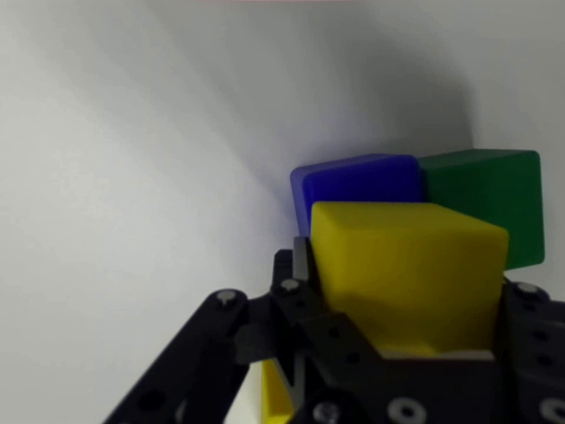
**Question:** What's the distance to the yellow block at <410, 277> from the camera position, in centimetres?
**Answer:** ~11.5 centimetres

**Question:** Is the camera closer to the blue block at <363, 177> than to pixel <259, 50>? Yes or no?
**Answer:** Yes

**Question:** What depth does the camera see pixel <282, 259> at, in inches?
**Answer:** ~6.0 inches

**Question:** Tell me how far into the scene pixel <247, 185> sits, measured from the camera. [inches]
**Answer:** ~8.1 inches

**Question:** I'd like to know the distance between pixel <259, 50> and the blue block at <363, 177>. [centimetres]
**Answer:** ~8.6 centimetres

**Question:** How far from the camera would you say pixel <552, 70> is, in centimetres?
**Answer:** ~21.0 centimetres

